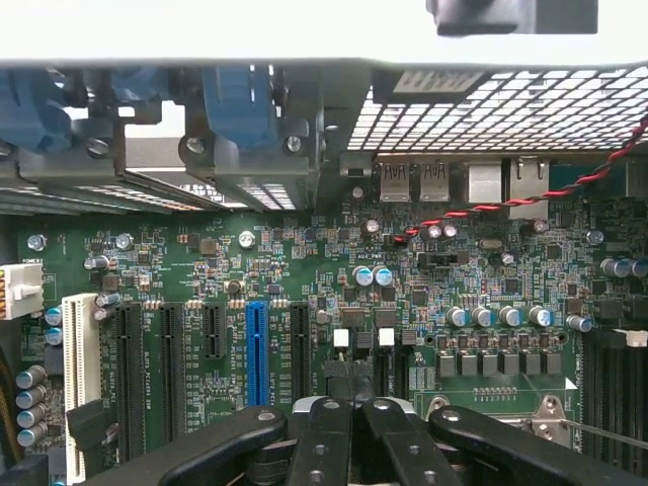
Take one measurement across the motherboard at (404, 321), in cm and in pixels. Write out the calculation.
True size ≈ 30.2 cm
Endpoints: (22, 344), (640, 308)
Size in the image = √((640 − 22)² + (344 − 308)²) = 619 px
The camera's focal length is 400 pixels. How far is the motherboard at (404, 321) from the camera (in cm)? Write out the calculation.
Depth = focal length × true size / size in the image = 400 × 30.2 / 619 = 19.5 cm
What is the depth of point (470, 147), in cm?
15.3
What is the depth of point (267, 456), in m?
0.09
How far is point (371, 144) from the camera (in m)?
0.15
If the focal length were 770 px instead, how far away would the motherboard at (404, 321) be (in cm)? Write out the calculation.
Depth = focal length × true size / size in the image = 770 × 30.2 / 619 = 37.6 cm
